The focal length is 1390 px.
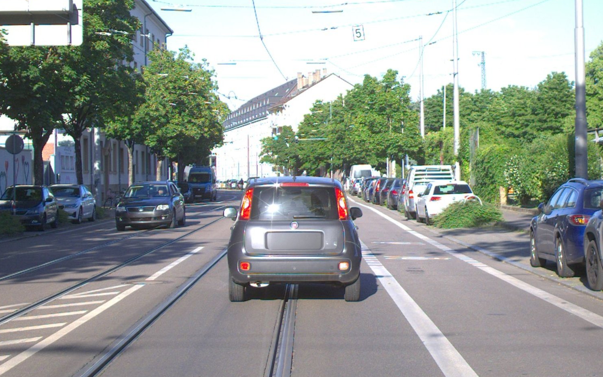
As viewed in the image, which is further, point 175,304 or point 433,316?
point 175,304

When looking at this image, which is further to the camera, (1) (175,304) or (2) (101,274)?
(2) (101,274)

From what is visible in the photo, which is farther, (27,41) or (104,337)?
(27,41)

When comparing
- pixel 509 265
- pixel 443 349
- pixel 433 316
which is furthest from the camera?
pixel 509 265

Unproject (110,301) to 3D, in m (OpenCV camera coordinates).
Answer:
(-2.33, 1.37, 17.00)

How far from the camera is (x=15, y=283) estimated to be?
20.1 meters

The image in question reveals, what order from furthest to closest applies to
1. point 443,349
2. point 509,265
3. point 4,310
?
point 509,265 → point 4,310 → point 443,349

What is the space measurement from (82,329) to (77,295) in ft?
13.5

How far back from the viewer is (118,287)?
63.6 feet

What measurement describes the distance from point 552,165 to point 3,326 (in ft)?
116

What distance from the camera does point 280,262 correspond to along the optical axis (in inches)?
625

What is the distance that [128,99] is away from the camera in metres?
59.9

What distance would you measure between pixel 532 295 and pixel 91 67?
33.6 metres

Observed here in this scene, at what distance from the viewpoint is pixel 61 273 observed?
882 inches

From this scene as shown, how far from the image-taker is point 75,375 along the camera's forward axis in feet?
35.2

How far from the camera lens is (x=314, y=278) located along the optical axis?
15830 millimetres

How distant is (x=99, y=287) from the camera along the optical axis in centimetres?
1940

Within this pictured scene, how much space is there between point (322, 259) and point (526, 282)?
562 centimetres

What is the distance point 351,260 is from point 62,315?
3.32 m

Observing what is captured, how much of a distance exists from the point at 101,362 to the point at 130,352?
903 mm

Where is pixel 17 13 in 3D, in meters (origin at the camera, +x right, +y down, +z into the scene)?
(-7.92, -4.85, 38.84)

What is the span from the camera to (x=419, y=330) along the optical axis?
13873 millimetres

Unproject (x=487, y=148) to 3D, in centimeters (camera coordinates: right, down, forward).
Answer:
(817, -173, 6074)
